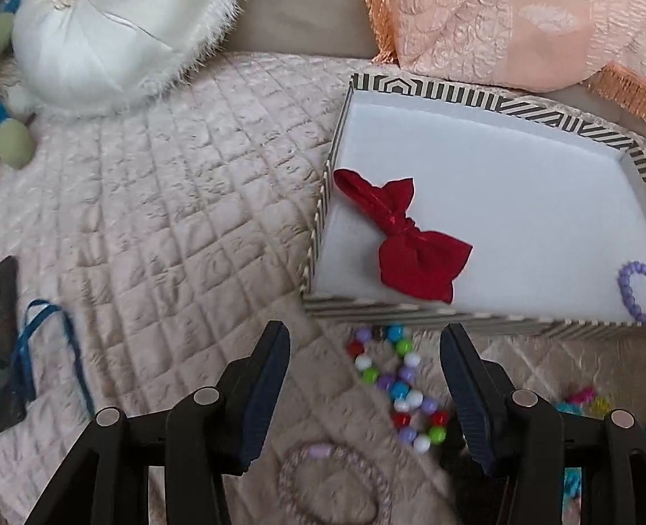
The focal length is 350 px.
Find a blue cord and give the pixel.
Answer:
(25,363)

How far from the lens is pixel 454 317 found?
7.04 inches

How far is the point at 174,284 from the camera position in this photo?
0.231 metres

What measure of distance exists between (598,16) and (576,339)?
14.23 inches

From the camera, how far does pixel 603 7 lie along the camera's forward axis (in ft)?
0.707

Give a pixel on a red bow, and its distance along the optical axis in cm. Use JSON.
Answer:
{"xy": [413, 251], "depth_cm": 20.4}

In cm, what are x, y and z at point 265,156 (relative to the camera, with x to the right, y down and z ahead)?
(-5.2, -9.2, 29.5)

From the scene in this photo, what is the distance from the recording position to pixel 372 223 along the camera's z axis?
0.812 ft

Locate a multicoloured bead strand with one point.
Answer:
(401,387)

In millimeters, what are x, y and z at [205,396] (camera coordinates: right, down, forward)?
(-30, 33, 78)

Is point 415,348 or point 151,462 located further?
point 415,348

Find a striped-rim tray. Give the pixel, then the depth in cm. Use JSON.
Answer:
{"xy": [481, 96], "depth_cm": 28.3}

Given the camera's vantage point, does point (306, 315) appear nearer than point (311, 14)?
Yes

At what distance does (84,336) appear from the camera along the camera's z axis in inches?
7.68

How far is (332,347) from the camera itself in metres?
0.205

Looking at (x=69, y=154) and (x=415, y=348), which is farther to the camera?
(x=69, y=154)

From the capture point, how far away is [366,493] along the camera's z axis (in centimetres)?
15.7

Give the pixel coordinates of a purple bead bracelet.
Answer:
[645,291]

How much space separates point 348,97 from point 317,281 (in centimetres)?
16.8

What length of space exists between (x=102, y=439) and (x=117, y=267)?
0.686 ft

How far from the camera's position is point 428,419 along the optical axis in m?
0.175

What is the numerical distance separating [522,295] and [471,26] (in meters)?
0.326

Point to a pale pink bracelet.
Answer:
[334, 489]
